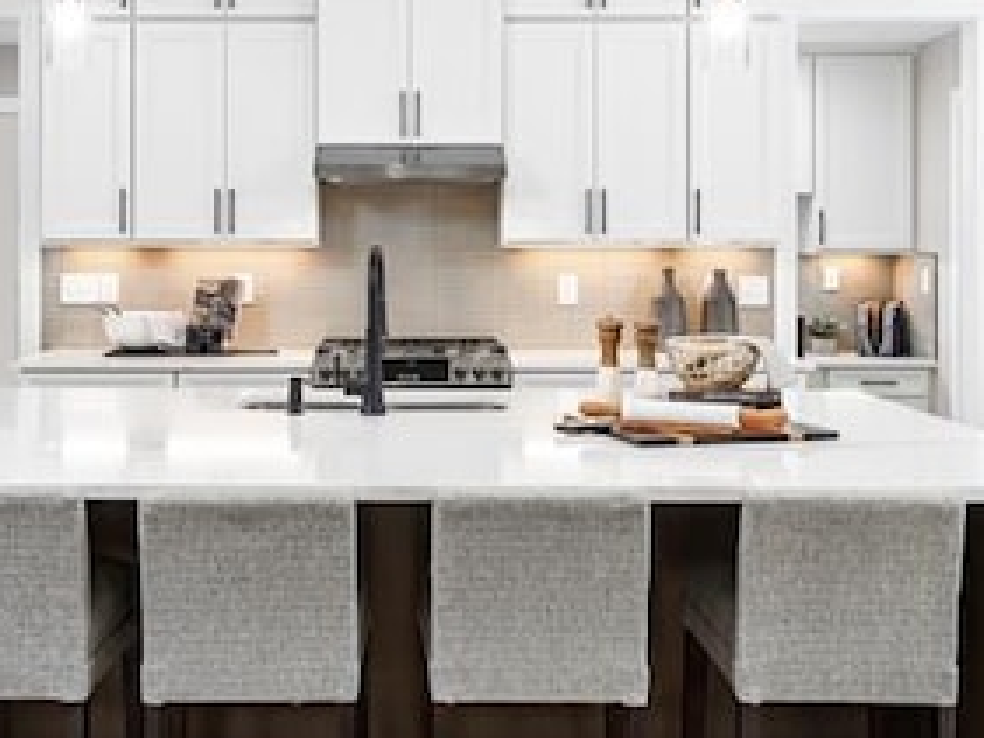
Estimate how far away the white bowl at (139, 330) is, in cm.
527.7
